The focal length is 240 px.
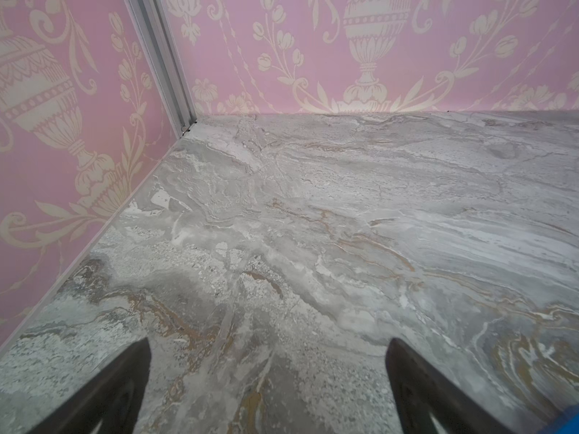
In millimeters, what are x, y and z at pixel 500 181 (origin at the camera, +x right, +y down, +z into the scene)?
(207, -34, 261)

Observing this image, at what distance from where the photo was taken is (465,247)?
21.0cm

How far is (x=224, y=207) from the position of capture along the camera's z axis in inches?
10.07

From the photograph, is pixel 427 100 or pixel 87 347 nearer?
pixel 87 347

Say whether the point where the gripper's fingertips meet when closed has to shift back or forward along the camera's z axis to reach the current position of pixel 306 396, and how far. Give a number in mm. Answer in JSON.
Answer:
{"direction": "forward", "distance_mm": 51}

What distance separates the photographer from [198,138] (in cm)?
36.0

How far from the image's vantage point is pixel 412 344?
0.536 ft

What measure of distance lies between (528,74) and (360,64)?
0.718 ft

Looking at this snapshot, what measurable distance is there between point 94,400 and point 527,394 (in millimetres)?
204

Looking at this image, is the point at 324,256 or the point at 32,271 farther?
the point at 32,271

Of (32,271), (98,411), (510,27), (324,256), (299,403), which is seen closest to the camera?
(98,411)

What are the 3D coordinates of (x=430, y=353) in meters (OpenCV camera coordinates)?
(0.086, 0.078, 0.160)

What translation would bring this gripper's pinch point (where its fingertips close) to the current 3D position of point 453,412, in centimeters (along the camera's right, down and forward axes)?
(5.1, -0.3, -2.8)

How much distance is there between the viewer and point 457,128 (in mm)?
331

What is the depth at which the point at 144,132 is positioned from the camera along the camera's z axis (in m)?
0.376

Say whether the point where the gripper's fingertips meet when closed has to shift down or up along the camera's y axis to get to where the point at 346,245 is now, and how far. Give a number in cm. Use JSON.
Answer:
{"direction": "up", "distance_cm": 2.6}

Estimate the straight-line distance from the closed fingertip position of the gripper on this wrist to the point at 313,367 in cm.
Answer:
7.6

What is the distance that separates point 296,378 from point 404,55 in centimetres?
40.1

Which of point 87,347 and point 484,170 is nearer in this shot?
point 87,347

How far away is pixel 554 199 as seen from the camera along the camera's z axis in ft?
0.787

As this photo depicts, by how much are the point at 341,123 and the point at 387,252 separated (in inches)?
8.57

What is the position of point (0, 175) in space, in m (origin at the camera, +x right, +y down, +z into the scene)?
(-0.268, -0.036, 0.202)

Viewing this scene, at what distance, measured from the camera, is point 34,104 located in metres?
0.224

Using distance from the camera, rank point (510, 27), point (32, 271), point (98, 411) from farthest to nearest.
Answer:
1. point (510, 27)
2. point (32, 271)
3. point (98, 411)

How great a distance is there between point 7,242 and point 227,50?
36.7 cm

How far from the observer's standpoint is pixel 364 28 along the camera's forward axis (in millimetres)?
344

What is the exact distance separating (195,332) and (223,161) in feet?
0.680
